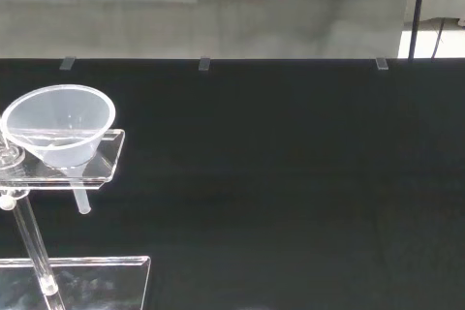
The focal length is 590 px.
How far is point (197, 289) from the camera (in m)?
0.644
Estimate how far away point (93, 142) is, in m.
0.496
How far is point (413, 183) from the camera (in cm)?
79.4
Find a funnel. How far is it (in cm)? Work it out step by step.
Location: (59, 122)
Endpoints: (35, 155), (79, 85)
Size in pixels = √((79 - 35)² + (155 - 85)²) = 83 px
True size ≈ 7.1 cm
Depth = focal length · true size / size in pixels = 590 · 7.1 / 83 = 50.5 cm
